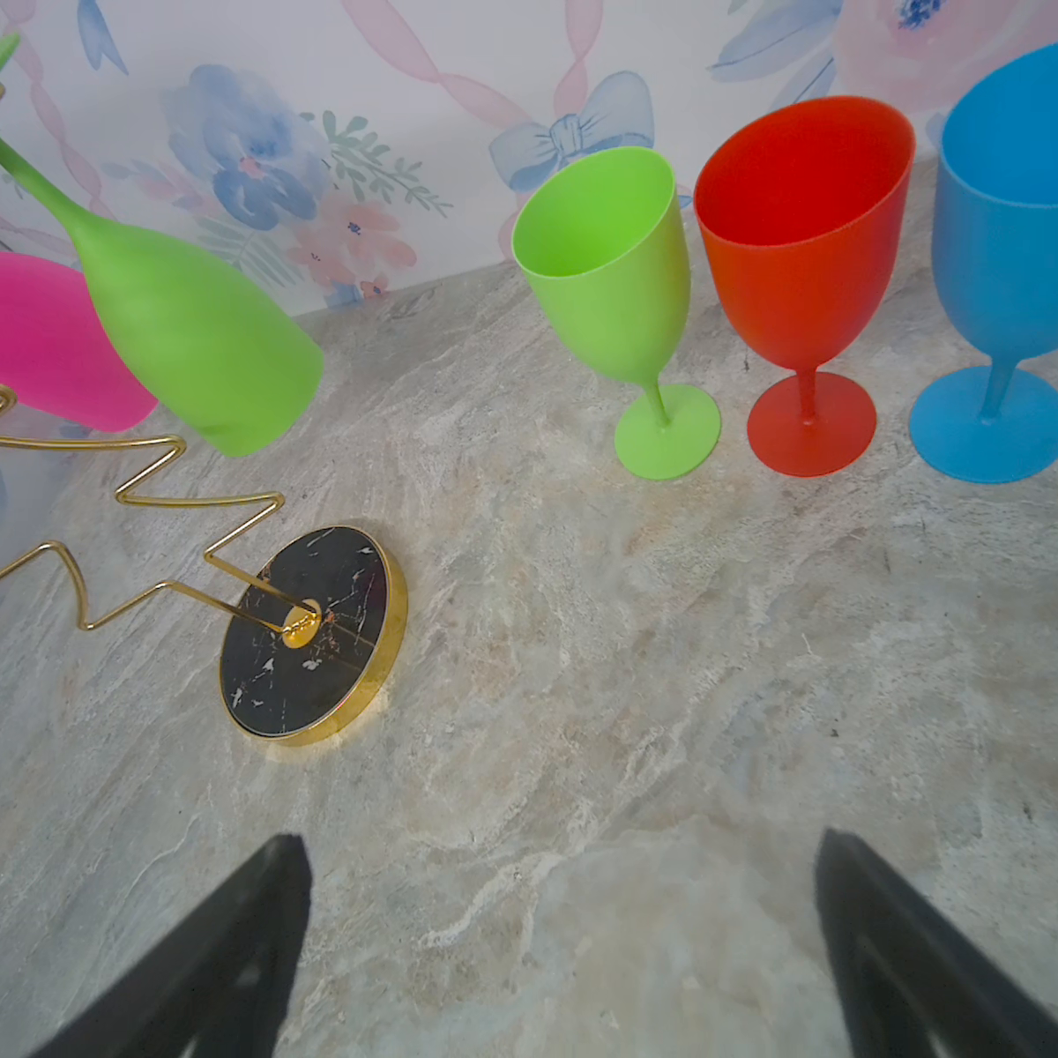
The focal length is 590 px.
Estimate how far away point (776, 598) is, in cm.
33.7
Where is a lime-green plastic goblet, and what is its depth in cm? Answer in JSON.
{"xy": [598, 233], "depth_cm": 32.3}
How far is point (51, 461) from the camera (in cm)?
75.5
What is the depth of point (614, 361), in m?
0.318
